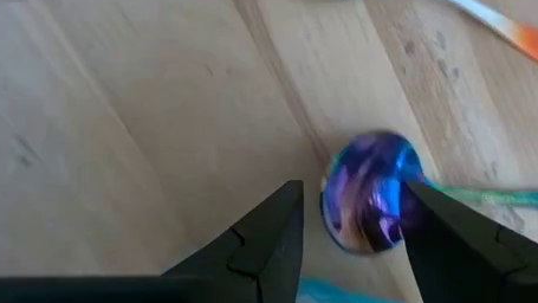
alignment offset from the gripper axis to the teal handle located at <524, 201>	right 10.2 centimetres, then down 5.3 centimetres
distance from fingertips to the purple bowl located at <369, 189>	1.2 centimetres
